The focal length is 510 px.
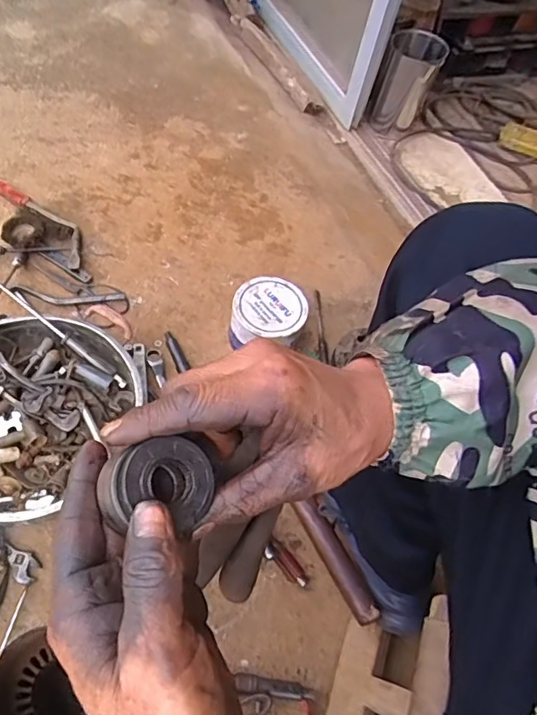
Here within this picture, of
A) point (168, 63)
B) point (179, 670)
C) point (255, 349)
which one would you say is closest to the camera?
point (179, 670)

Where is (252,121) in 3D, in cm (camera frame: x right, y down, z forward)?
(-4.9, -59.2, 130.5)

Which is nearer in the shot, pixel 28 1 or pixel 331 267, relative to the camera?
pixel 331 267

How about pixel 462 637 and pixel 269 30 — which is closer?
pixel 462 637

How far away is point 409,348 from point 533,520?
0.536ft

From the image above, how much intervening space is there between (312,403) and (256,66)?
155.2 cm

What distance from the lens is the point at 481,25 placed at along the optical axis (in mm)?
1565

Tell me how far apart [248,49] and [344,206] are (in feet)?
2.457

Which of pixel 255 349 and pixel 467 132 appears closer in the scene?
pixel 255 349

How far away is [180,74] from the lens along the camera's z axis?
4.614 feet

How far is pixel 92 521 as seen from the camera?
0.233 metres

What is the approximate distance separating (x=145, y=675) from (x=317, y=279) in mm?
897

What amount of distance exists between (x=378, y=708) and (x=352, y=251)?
2.590 ft

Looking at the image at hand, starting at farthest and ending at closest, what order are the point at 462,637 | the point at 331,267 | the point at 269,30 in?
the point at 269,30, the point at 331,267, the point at 462,637

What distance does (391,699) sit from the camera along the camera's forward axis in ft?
2.048

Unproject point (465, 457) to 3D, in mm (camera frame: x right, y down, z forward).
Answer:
(103, 54, 291)

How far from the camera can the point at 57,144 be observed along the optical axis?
1.151 meters

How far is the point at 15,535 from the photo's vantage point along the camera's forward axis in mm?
691

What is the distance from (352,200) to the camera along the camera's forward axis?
1233 millimetres

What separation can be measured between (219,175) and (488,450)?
1.017m

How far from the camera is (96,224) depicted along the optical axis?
1.035 metres

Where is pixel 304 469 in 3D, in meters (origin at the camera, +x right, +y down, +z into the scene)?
(0.016, 0.056, 0.257)

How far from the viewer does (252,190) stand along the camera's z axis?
115.0 centimetres
